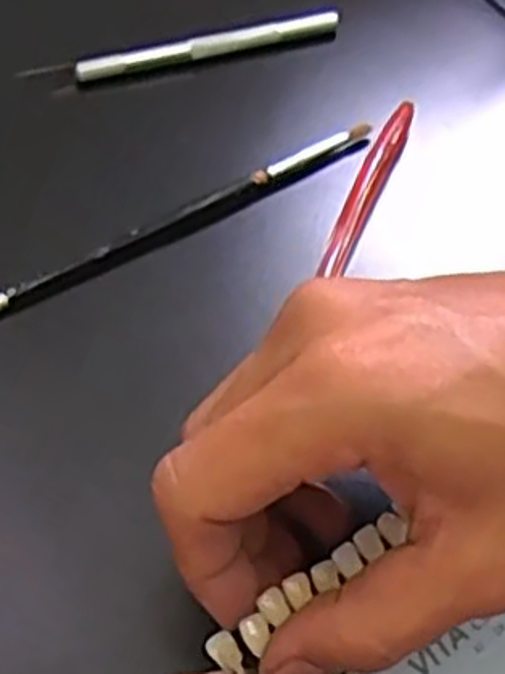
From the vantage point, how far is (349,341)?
231mm

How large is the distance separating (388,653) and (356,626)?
11 millimetres

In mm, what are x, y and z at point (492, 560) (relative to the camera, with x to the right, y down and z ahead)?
(57, 54, 235)

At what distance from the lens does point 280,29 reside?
44.0cm

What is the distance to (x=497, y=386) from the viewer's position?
0.230m

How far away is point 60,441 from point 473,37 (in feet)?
0.956

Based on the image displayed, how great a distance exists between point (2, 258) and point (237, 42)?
17.2 centimetres

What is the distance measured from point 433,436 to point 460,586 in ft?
0.132

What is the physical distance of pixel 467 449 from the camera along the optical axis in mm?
228

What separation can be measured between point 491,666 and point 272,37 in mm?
282

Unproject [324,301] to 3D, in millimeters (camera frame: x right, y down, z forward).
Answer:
(18, -8, 248)

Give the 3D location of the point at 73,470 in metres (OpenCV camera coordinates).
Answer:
(-0.099, 0.074, 0.541)

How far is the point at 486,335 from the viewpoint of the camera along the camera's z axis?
237mm

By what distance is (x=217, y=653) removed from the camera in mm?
267

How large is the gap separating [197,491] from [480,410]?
6.9 centimetres

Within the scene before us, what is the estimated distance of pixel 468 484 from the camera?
232 mm

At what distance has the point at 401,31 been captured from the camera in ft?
1.643

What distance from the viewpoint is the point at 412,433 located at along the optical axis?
22.6cm
